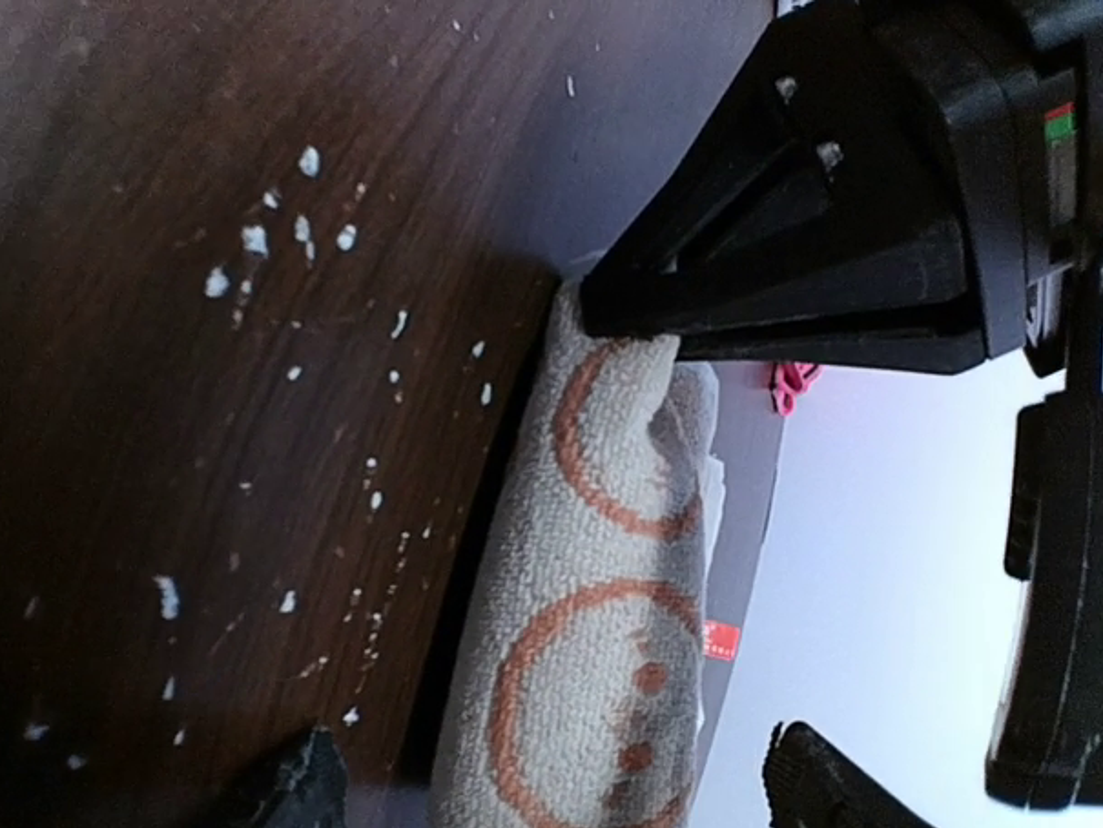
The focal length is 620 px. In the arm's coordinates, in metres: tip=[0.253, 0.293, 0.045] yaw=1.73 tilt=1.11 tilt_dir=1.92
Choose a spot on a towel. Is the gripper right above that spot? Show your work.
Towel: pixel (564, 774)
Spot straight below the gripper: (551, 763)
Offset right in the image ≈ 0.001 m
Offset up in the image ≈ -0.002 m
Image right, in the arm's axes = (cos(yaw), sin(yaw)) = (cos(1.73), sin(1.73)) = (-0.159, 0.987)
Image up, in the arm's axes = (-sin(yaw), cos(yaw)) = (-0.987, -0.159)
Move = offset right × image right + offset up × image up = 0.001 × (-0.159, 0.987) + (-0.002) × (-0.987, -0.159) = (0.002, 0.001) m
New position = tip + move = (0.253, 0.293) + (0.002, 0.001) = (0.255, 0.294) m
Length of the move = √(0.002² + 0.001²) = 0.002 m
Lined up (within 0.02 m)? 0.002 < 0.02, so yes
